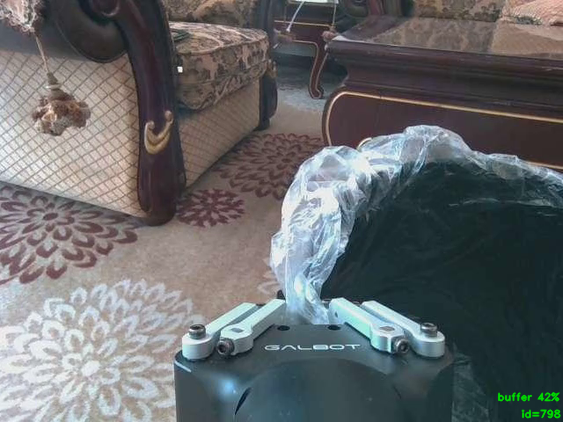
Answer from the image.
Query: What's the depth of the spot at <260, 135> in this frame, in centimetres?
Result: 163.1 cm
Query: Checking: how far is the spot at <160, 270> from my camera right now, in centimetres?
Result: 87.7 cm
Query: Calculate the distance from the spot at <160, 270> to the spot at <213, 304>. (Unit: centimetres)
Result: 18.6 cm
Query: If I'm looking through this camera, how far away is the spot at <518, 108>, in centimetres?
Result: 67.8 cm
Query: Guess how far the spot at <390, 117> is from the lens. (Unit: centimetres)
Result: 76.8 cm
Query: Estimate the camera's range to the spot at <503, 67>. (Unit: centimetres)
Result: 62.7 cm
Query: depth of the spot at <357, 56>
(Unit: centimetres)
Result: 70.0 cm
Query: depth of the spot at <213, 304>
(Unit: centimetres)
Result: 79.2 cm
